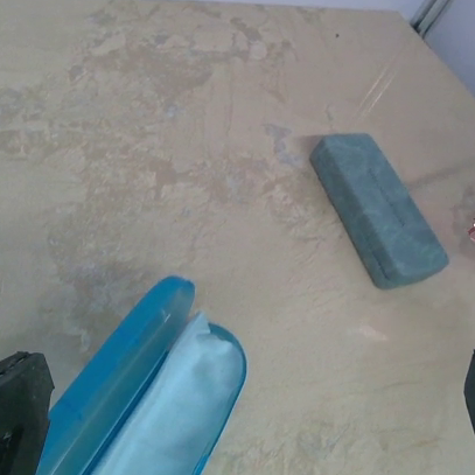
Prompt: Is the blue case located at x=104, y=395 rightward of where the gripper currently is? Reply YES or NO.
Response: NO

